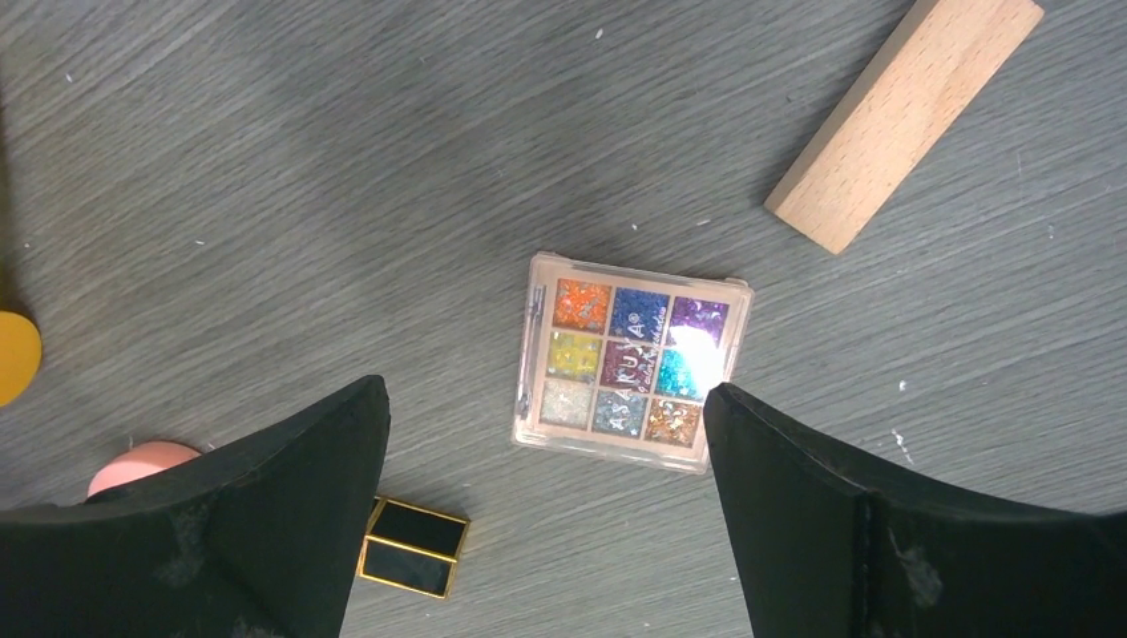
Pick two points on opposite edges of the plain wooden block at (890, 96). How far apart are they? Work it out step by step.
Physical size ~ 2.7 cm
Edge pixels: (862, 72), (939, 138)
Size in pixels = sqrt((939 - 862)**2 + (138 - 72)**2) = 101 px
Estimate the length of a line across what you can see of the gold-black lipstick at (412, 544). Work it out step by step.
Physical size ~ 3.1 cm
Edge pixels: (401, 587), (422, 508)
Size in pixels = sqrt((422 - 401)**2 + (587 - 508)**2) = 82 px
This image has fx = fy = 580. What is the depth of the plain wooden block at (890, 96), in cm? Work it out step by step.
Depth = focal length * physical size / size in pixels = 580 * 2.7 / 101 = 15.5 cm
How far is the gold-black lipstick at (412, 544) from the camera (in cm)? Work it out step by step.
Depth = focal length * physical size / size in pixels = 580 * 3.1 / 82 = 21.9 cm
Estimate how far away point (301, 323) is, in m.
0.211
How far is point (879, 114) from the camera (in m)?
0.153
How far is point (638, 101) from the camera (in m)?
0.171
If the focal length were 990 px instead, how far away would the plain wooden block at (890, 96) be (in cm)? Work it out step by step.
Depth = focal length * physical size / size in pixels = 990 * 2.7 / 101 = 26.5 cm
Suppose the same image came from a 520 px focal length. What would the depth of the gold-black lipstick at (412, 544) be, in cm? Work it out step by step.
Depth = focal length * physical size / size in pixels = 520 * 3.1 / 82 = 19.7 cm
